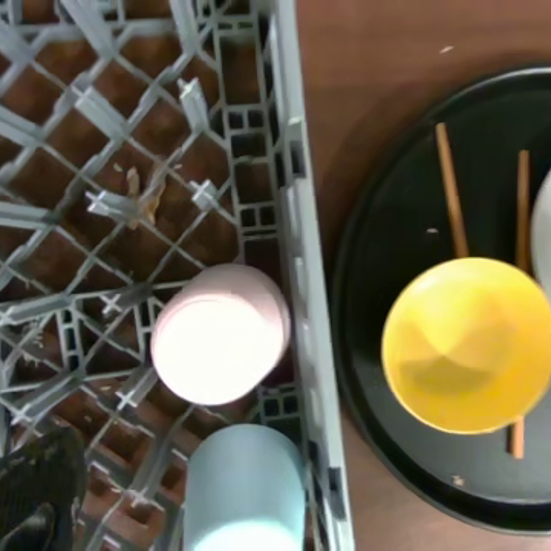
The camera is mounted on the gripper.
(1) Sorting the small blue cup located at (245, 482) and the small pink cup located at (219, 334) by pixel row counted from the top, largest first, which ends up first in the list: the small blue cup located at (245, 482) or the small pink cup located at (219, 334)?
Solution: the small blue cup
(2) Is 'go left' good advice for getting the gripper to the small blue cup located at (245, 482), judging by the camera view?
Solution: yes
